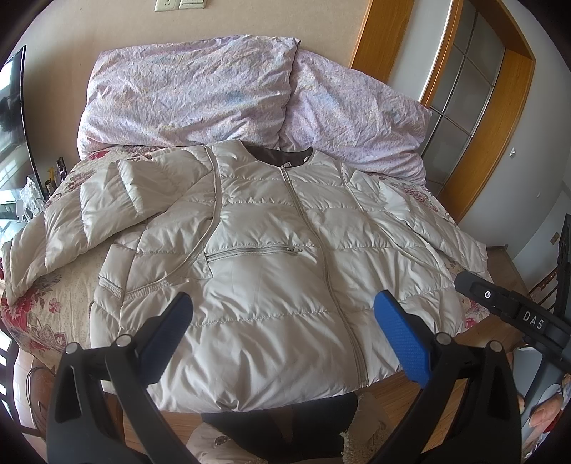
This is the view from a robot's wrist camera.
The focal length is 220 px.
As far as I can tell, the surface at (170,292) is 21.4 cm from the camera.
Of the two, the surface at (269,91) and the surface at (328,388), the farther is the surface at (269,91).
The surface at (328,388) and the surface at (259,255) are 17.5 cm apart.
The surface at (397,93) and the surface at (259,255) differ in depth, and the closer of them is the surface at (259,255).
The segment joining the surface at (227,267) and the surface at (269,91) has a length of 48.0 cm.
From the viewpoint of this photo, the surface at (227,267) is 25.3 cm away.
The surface at (373,398) sits 32.4 cm from the camera.
